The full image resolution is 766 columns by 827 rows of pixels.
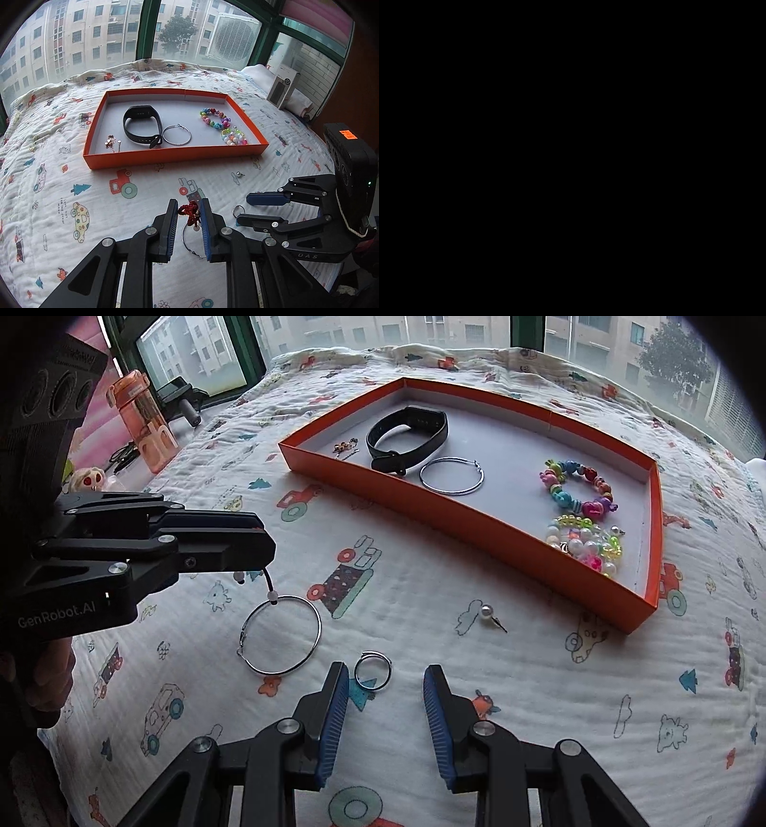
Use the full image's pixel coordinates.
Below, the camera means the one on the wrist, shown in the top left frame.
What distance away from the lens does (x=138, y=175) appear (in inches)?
7.32

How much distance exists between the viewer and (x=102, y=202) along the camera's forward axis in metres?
0.151

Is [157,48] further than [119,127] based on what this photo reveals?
Yes

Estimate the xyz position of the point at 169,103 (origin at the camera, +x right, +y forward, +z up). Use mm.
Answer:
(-46, 309, 139)

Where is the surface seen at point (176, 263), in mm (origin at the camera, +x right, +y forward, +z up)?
(-14, 128, -103)

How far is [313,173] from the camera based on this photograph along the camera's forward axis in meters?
0.269

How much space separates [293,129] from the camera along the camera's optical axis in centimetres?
38.5

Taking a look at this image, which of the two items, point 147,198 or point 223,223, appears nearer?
point 223,223

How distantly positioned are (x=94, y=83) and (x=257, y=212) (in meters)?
0.516

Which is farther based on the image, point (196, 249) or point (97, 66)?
point (97, 66)

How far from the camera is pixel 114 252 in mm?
60

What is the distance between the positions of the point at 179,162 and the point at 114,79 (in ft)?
1.218

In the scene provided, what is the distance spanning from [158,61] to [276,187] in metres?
0.511

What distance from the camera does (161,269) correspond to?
120mm

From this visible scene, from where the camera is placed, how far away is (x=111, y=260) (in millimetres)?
55

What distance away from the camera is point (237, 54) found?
577mm

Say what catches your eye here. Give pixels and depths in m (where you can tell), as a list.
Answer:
- white box (283,88): 0.408 m
- orange tray (175,155): 0.198 m
- hoop (177,134)
- black band (142,124)
- red knotted cord bracelet (190,212)
- white cartoon-print blanket (59,201)

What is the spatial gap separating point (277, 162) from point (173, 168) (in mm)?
210
